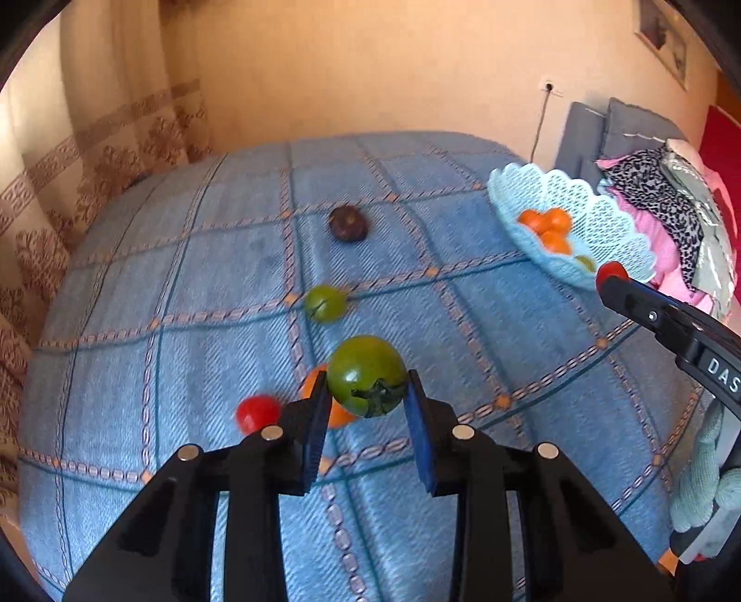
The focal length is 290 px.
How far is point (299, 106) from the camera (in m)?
0.872
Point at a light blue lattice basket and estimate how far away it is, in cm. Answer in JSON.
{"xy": [603, 235], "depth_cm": 26.9}
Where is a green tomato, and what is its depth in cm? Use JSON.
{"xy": [366, 373], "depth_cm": 10.4}
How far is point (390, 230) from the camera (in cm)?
28.8
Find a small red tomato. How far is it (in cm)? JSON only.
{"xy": [255, 412], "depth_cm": 14.9}
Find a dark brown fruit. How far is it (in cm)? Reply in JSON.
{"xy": [348, 224], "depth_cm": 26.4}
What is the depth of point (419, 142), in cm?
46.1
